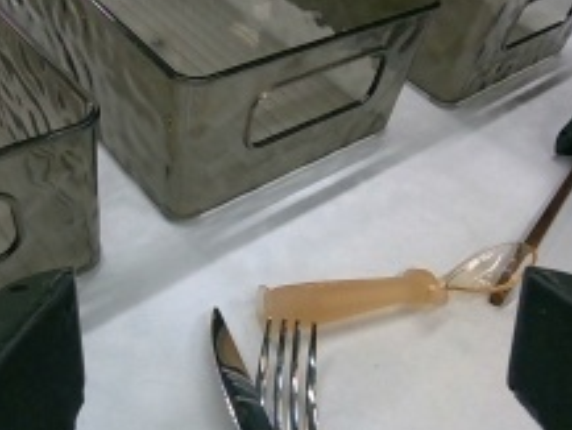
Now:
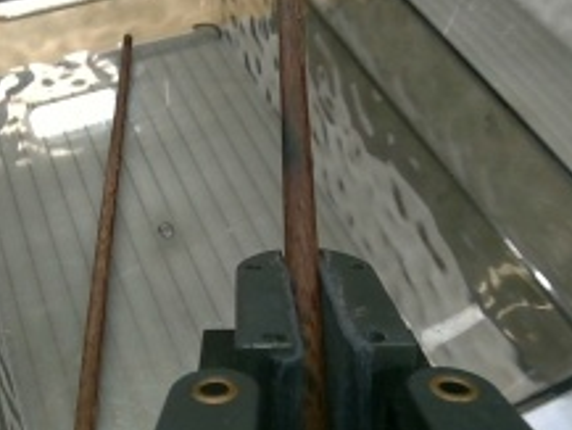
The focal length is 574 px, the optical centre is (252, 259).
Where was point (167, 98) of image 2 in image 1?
out of view
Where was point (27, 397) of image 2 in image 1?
out of view
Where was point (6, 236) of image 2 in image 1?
out of view
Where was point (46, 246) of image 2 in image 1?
out of view
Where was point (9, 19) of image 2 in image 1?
out of view
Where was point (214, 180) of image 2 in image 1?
out of view
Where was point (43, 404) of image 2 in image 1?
out of view
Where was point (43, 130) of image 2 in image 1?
out of view
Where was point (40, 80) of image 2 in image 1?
out of view
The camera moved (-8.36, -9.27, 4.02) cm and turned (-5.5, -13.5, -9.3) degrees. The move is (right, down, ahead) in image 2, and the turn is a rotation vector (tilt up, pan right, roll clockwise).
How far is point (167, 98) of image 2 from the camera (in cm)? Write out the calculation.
In image 1: out of view, so can't triangulate
Depth: about 29.2 cm
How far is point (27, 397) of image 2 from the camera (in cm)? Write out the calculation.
In image 1: out of view, so can't triangulate
Depth: about 20.6 cm
